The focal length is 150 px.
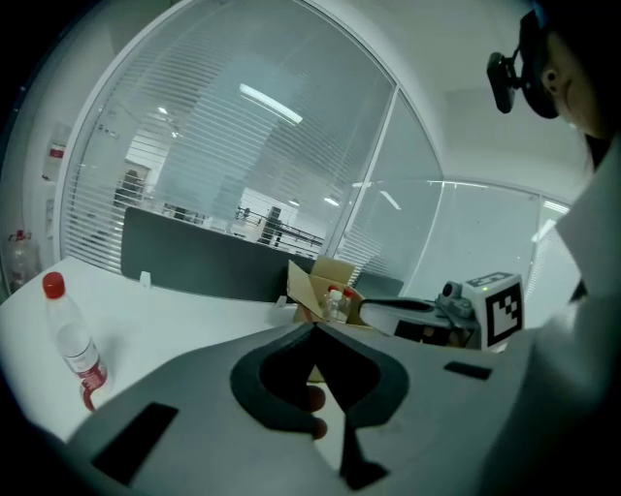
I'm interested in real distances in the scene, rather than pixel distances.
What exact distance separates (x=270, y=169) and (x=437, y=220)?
1829 millimetres

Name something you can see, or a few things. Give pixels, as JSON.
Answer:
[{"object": "red cap", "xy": [53, 285]}]

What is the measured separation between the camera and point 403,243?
114.6cm

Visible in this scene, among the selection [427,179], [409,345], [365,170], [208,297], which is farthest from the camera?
[427,179]

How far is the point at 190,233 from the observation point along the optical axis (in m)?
0.385

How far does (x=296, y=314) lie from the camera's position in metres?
0.533

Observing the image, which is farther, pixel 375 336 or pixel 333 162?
pixel 333 162

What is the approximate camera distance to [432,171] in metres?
1.146

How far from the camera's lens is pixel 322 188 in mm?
649

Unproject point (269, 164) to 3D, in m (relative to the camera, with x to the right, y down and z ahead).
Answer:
(-0.170, -0.332, 0.510)

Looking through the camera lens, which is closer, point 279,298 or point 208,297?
point 208,297

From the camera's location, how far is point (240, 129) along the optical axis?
1.346 feet

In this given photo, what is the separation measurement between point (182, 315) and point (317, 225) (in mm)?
636

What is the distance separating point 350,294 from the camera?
47.4cm

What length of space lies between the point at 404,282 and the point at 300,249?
1309mm

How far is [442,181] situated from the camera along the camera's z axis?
1.372 meters

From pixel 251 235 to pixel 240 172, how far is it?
248mm

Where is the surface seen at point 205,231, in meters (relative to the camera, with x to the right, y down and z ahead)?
(-0.347, -0.059, 0.408)
